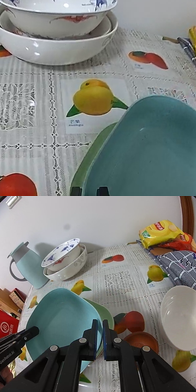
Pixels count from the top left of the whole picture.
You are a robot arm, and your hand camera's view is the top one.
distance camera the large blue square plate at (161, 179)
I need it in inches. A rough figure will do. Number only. 6
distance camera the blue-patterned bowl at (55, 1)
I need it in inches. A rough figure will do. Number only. 14
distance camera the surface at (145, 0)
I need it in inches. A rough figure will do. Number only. 17
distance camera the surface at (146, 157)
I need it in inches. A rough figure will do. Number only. 6
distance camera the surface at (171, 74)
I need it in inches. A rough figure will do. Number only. 15
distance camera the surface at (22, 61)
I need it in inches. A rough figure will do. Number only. 12
